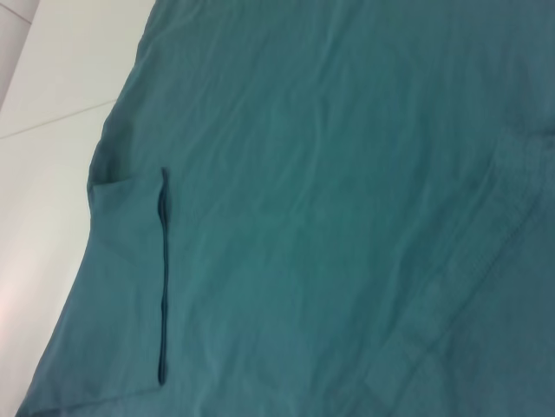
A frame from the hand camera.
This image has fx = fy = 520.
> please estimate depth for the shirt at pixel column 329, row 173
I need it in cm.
34.0 cm
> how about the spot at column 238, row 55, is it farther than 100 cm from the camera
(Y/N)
N
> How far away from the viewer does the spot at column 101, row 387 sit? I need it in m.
0.401 m
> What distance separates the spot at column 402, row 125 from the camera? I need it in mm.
318 mm
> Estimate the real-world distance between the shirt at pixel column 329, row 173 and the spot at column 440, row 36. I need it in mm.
107 mm
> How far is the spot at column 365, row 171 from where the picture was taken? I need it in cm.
32.3 cm
